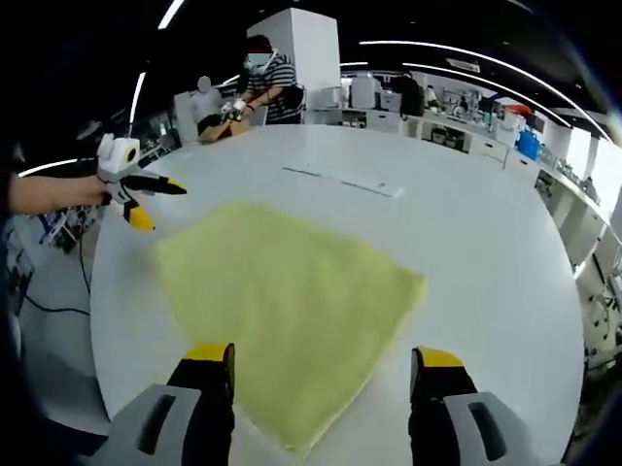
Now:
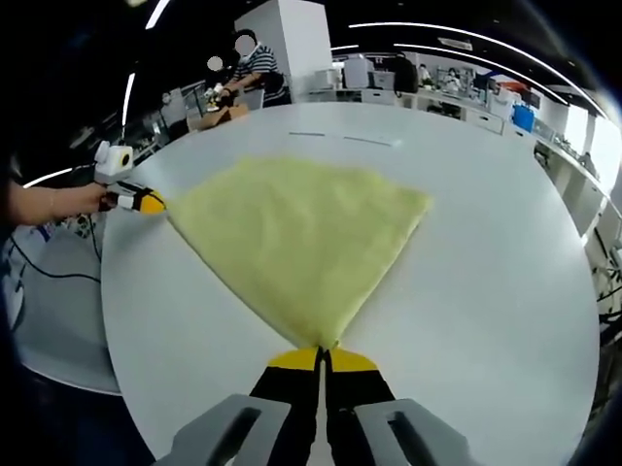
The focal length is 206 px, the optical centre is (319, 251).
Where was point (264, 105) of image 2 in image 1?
[268, 122]
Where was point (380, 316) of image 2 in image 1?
[345, 422]
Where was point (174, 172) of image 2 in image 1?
[166, 197]
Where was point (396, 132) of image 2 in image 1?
[397, 175]
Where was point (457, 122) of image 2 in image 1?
[461, 156]
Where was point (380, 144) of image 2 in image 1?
[379, 193]
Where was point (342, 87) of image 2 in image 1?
[348, 107]
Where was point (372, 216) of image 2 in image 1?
[355, 313]
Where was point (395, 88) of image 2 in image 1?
[400, 111]
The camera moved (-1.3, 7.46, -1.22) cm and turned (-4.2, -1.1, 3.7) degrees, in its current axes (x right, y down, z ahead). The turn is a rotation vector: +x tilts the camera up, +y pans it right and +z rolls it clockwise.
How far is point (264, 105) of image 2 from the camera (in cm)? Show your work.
Match in image 1: (268, 122)
Lens distortion: too large to triangulate
Depth ≈ 123.1 cm
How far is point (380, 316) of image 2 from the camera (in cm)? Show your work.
Match in image 1: (345, 422)
Lens distortion: too large to triangulate
Depth ≈ 13.7 cm
